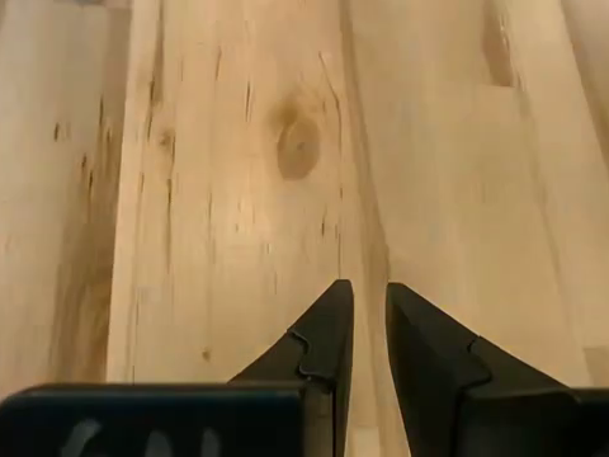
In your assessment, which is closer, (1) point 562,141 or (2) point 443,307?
(2) point 443,307

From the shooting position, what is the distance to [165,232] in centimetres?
15.0

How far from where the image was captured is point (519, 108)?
0.195 metres

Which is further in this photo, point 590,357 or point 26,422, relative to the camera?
point 590,357

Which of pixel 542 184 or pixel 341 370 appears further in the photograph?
pixel 542 184

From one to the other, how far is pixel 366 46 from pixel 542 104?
9.5 centimetres

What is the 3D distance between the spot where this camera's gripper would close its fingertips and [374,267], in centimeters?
5.1

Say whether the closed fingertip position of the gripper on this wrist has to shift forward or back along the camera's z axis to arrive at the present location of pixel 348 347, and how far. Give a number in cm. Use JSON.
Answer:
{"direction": "back", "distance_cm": 2.6}

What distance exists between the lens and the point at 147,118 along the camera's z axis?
16.2 centimetres

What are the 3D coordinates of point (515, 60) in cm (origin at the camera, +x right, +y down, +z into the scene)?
(11.0, -8.8, 20.4)

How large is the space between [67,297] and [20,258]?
0.020m

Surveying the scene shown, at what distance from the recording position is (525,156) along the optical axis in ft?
0.613

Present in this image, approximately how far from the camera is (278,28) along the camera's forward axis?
0.184 meters

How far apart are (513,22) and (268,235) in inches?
7.06

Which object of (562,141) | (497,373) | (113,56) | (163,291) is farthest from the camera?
(562,141)

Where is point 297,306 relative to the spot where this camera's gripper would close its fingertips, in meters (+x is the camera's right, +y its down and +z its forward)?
(-0.022, 0.008, 0.041)

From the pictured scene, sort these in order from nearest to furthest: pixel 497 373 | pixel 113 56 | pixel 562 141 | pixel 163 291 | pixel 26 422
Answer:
pixel 26 422 → pixel 497 373 → pixel 163 291 → pixel 113 56 → pixel 562 141

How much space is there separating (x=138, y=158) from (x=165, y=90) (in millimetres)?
30

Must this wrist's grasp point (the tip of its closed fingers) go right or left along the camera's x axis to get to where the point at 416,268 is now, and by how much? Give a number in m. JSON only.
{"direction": "right", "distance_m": 0.025}

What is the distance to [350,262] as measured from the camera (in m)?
0.158

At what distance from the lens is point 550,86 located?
203 millimetres

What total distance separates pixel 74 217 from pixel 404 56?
155 millimetres

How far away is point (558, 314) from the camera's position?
16.5 centimetres

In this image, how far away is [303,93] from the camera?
176 millimetres

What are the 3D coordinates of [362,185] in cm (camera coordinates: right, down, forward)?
(2.4, -1.7, 16.8)

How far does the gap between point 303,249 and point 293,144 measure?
0.044 meters

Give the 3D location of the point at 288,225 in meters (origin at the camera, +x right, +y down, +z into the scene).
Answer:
(-0.006, -0.001, 0.158)
